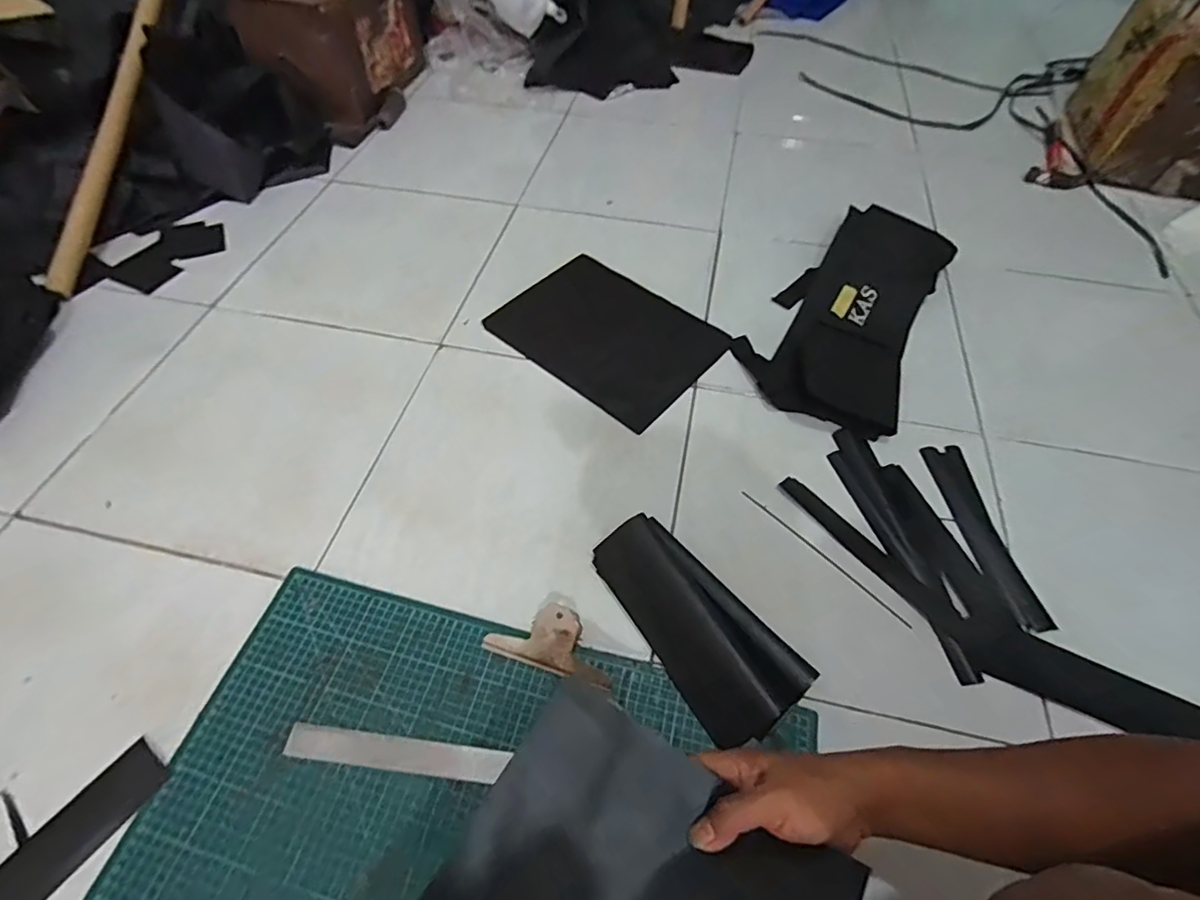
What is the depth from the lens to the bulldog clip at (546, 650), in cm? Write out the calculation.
Edge pixels: (483, 638), (611, 684)
True span parallel to the image plane ≈ 14.3 cm
Span in the image = √((611 − 483)² + (684 − 638)²) = 136 px
Focal length ≈ 540 px
Distance from the camera = focal length × true span ÷ span in the image = 540 × 14.3 ÷ 136 = 56.8 cm
